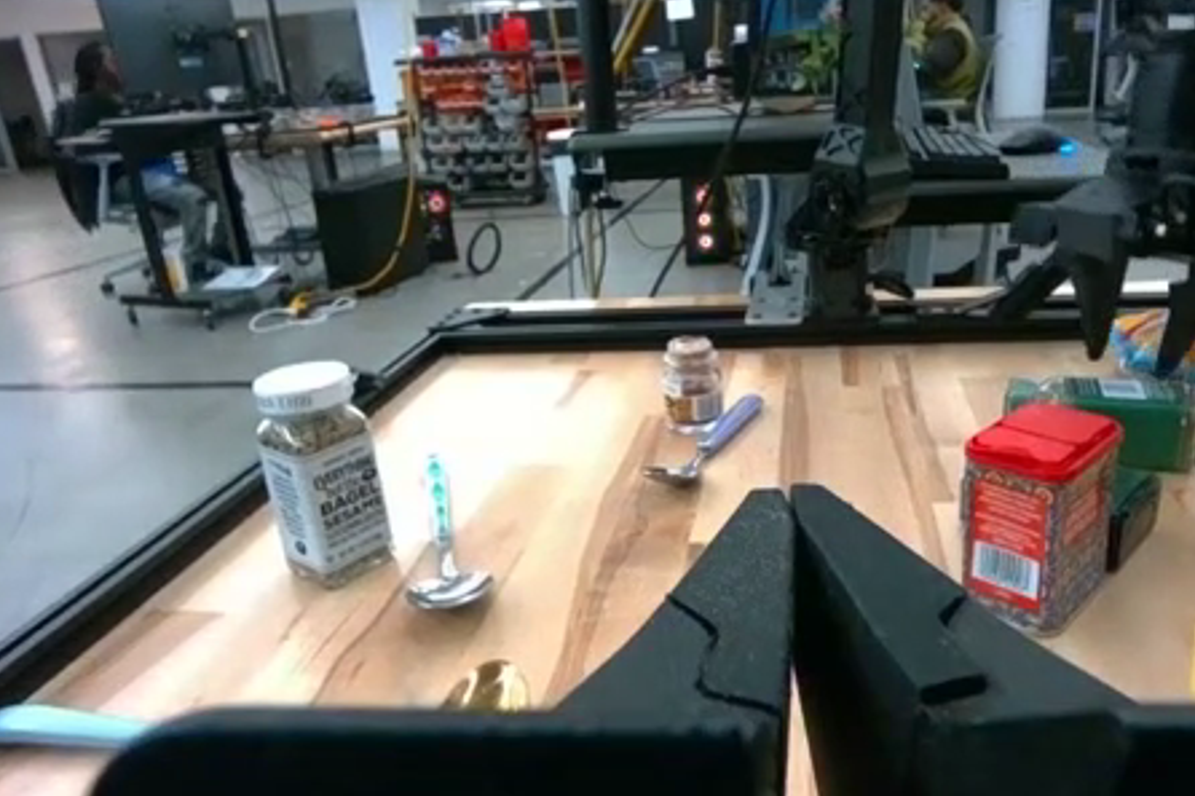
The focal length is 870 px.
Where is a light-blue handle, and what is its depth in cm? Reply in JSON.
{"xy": [746, 406], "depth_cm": 62.1}
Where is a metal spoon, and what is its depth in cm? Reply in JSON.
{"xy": [681, 478], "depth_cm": 52.1}
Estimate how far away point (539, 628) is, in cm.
40.0
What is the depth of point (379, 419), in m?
0.664
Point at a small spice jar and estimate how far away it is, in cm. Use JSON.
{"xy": [312, 432], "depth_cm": 42.5}
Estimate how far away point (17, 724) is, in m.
0.344
